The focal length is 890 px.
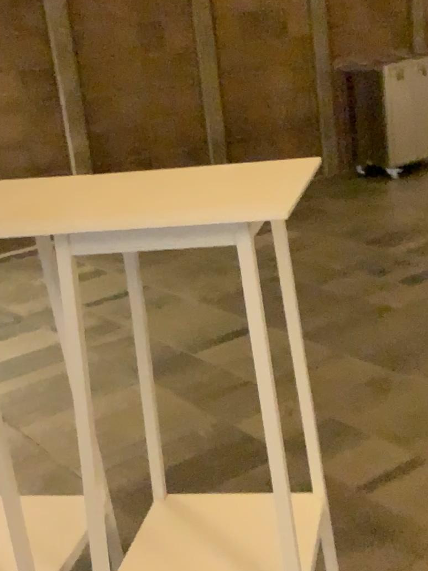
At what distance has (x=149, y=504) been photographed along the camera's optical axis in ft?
8.97

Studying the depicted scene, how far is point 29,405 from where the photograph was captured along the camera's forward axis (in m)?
3.80

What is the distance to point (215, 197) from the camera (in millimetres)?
1848

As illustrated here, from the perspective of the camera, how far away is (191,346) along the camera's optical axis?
4.36 meters

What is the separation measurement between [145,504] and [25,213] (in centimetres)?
132

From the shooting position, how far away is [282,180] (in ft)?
6.21

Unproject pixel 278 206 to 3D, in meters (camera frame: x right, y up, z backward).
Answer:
(0.13, 0.16, -1.82)

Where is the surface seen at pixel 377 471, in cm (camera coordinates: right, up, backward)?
(55, -63, -300)

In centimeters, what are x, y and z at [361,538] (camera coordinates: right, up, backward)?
(44, -75, -264)

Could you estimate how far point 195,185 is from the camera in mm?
1946

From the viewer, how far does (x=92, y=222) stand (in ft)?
5.86

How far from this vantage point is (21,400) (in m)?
3.79

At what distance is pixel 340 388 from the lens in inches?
145
